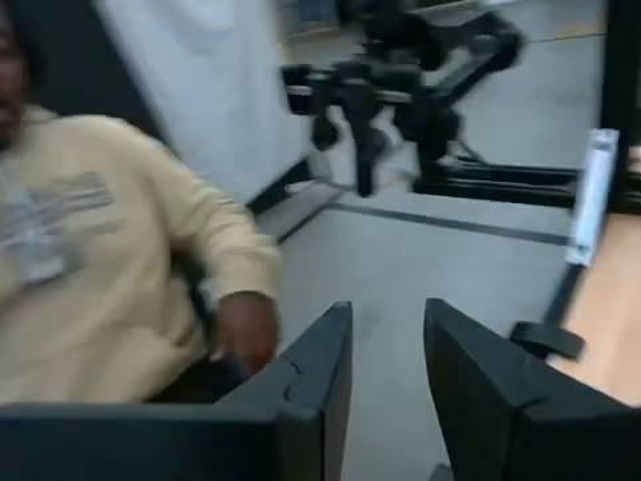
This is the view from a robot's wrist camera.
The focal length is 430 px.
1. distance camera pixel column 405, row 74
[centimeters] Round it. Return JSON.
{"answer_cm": 57}
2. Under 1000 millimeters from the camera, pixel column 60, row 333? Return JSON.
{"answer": true}
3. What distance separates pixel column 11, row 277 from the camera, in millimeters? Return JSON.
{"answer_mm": 483}
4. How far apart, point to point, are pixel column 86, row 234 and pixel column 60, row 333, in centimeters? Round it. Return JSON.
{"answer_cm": 12}
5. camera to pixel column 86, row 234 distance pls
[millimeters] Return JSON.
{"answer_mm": 535}
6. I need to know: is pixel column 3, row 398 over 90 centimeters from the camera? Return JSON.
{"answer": false}
